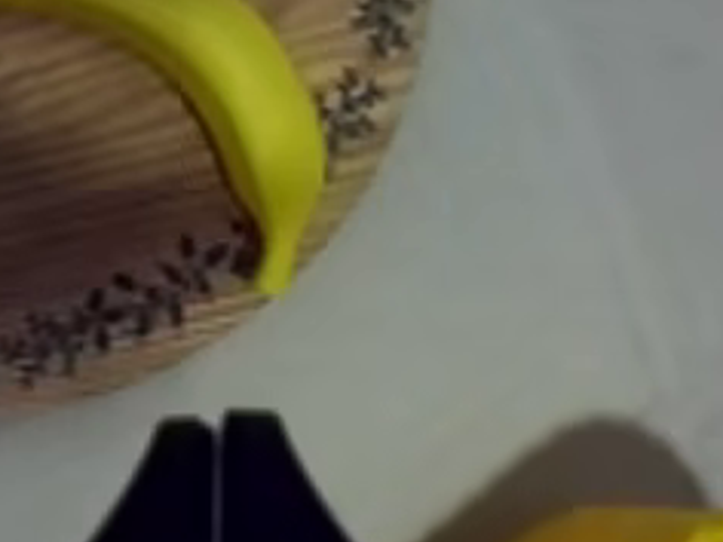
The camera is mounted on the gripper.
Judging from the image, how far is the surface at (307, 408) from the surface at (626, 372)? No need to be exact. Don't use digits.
One hundred twenty-eight millimetres.
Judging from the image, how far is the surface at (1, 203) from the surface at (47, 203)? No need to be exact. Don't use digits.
Fourteen millimetres.
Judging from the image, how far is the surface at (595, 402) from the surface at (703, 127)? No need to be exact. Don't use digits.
One hundred fourteen millimetres.
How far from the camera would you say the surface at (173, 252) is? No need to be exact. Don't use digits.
Three hundred fifty-nine millimetres.
